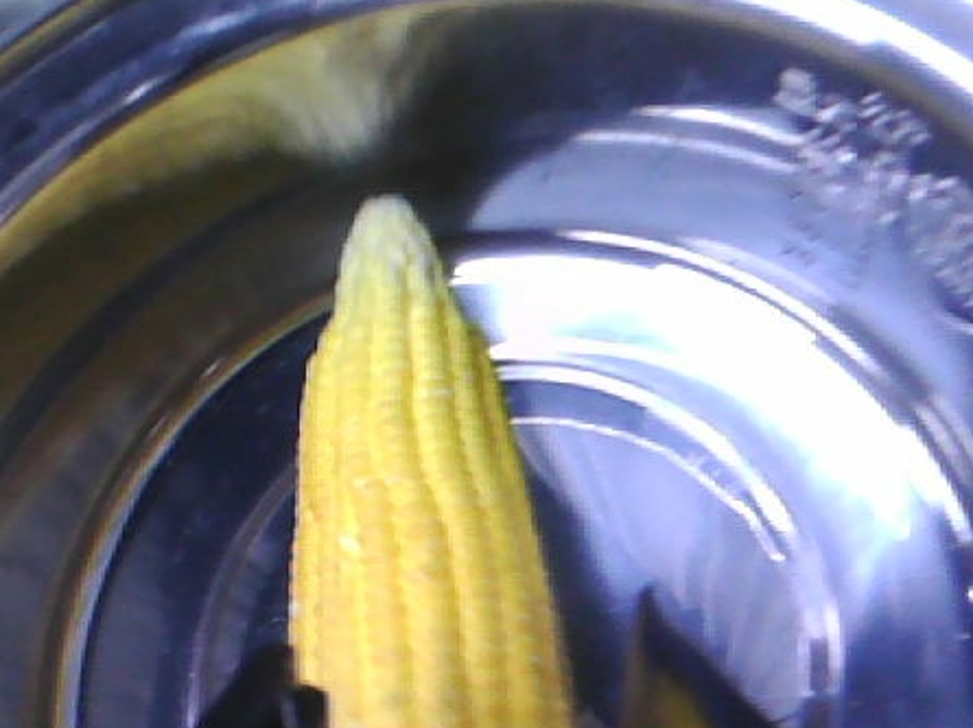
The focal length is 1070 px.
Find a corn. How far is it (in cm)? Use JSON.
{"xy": [482, 691], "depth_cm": 10.1}
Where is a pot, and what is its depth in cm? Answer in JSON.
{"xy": [783, 204], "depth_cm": 21.2}
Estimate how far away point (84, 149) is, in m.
0.199
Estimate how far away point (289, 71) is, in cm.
20.6
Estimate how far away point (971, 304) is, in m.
0.187
